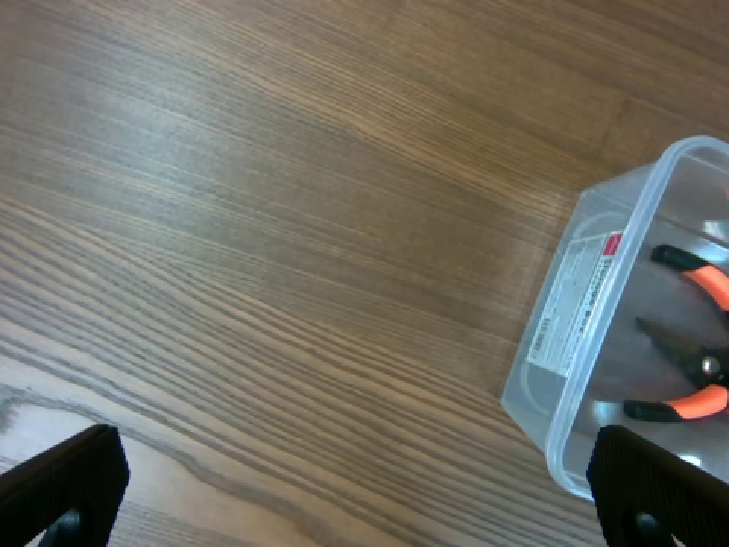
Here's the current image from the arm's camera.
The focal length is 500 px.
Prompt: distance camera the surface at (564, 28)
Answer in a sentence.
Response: The estimated depth of the surface at (564, 28) from the camera is 328 millimetres.

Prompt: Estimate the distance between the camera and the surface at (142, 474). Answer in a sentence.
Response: Seen from the camera, the surface at (142, 474) lies at a depth of 310 millimetres.

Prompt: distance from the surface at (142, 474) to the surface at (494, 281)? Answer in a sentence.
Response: The vector from the surface at (142, 474) to the surface at (494, 281) has a length of 259 millimetres.

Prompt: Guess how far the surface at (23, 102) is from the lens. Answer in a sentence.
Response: From the lens, the surface at (23, 102) is about 298 millimetres away.

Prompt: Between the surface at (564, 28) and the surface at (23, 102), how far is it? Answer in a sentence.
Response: In the real scene, the surface at (23, 102) and the surface at (564, 28) are separated by 348 millimetres, point to point.

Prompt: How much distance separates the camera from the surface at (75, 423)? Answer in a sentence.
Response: The camera sees the surface at (75, 423) at a depth of 305 millimetres.

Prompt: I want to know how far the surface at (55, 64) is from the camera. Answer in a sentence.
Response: The camera is separated from the surface at (55, 64) by 299 millimetres.

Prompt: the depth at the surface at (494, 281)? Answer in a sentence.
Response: In this image, the depth of the surface at (494, 281) is roughly 327 millimetres.

